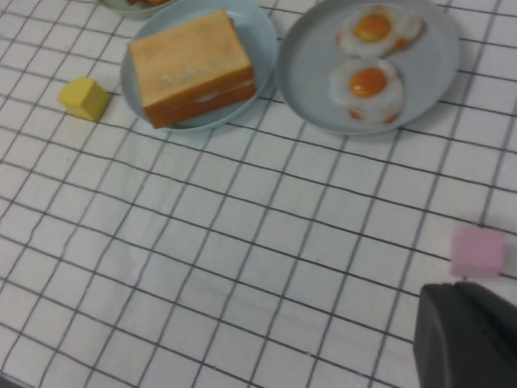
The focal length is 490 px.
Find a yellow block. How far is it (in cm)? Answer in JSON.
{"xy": [85, 97], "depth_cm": 55.6}
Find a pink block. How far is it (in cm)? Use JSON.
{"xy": [477, 255], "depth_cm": 39.3}
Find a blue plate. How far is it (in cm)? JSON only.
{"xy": [254, 27], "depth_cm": 57.3}
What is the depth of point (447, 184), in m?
0.457
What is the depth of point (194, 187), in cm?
51.7
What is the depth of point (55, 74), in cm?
62.6
